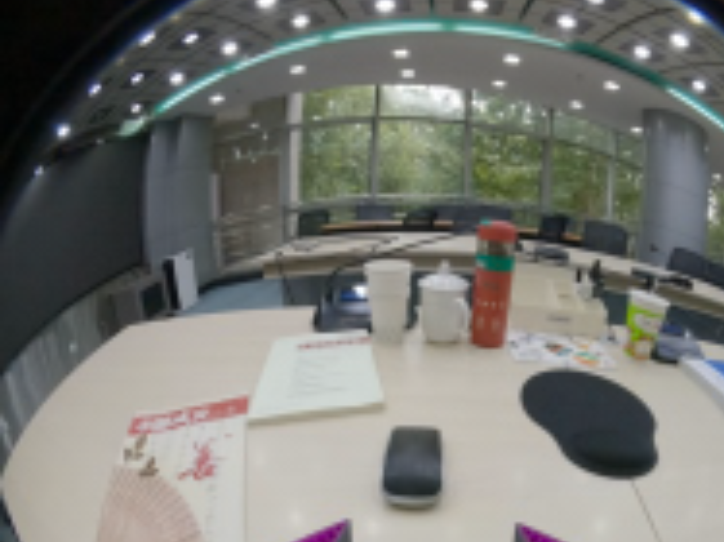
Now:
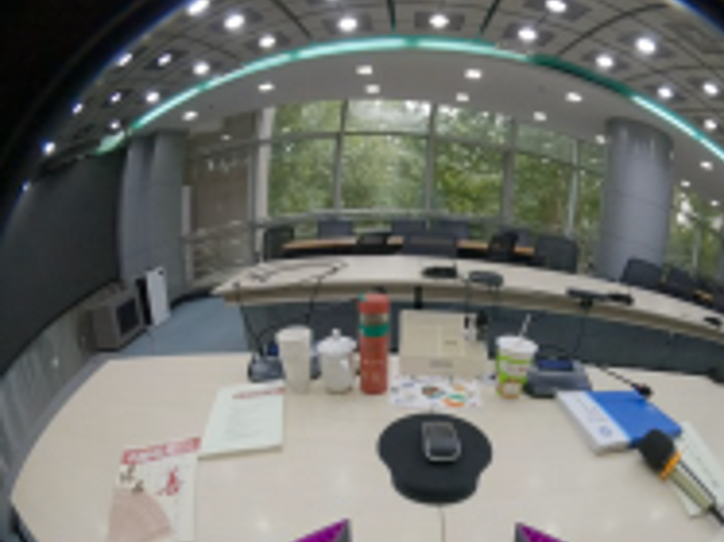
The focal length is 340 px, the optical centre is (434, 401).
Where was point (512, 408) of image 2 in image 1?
[645, 371]
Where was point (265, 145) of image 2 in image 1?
[296, 129]
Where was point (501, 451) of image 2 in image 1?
[658, 414]
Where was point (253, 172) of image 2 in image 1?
[285, 157]
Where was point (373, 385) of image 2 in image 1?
[490, 335]
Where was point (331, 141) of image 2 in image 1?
[366, 125]
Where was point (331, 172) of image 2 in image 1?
[361, 161]
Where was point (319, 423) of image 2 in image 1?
[429, 378]
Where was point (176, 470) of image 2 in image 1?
[211, 441]
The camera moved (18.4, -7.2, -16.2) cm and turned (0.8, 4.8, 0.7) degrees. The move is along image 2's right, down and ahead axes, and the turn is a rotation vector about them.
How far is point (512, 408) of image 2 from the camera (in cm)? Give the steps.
In image 1: (645, 371)
Lens distortion: too large to triangulate
Depth ≈ 76.3 cm
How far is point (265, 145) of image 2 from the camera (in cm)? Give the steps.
In image 1: (296, 129)
Lens distortion: too large to triangulate
Depth ≈ 352.6 cm
